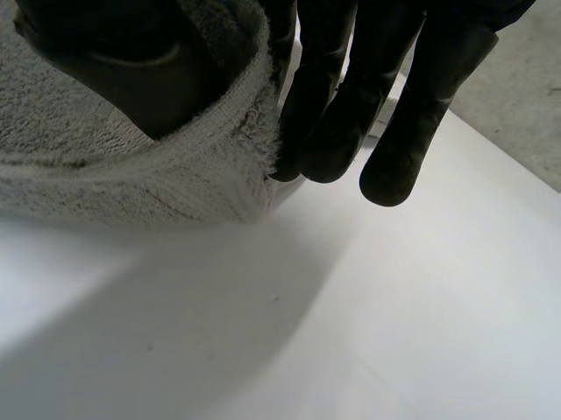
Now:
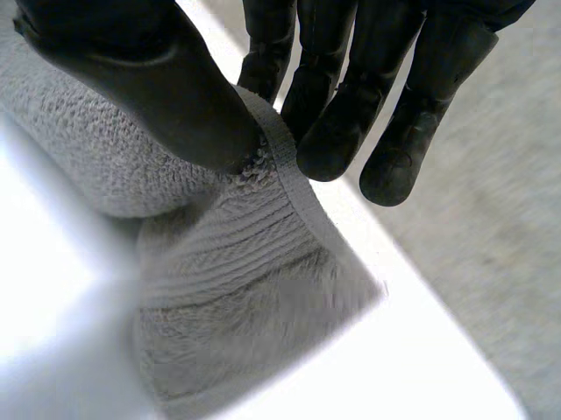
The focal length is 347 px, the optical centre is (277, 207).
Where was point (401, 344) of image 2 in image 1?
[482, 187]
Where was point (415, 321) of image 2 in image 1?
[488, 168]
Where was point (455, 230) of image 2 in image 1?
[510, 70]
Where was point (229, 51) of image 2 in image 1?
out of view
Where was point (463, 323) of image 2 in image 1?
[534, 167]
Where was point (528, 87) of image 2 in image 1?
out of view
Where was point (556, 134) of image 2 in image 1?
out of view
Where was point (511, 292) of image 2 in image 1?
out of view
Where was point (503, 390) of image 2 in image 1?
out of view
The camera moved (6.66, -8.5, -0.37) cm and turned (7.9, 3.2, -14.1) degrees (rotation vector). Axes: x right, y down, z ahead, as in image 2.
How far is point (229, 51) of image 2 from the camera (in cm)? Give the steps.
Same point in image 1: out of view, so can't triangulate
Depth by eye ≈ 68.1 cm
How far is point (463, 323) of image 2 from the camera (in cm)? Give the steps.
Same point in image 1: (534, 167)
Lens distortion: small
Without the rotation = (534, 167) rotated by (-7.9, -3.2, 14.1) degrees = (503, 274)
Disparity in y = 274 - 323 = -49 px
Pixels from centre = 274 - 207 = 67 px
Depth = (focal length * move down - pixels from centre * move ahead) / disparity = (347 * (-8.5) - 67 * (-0.37)) / (-49) = (-2949.5 - (-24.79)) / (-49) = -2924.71 / (-49) = 59.7 cm
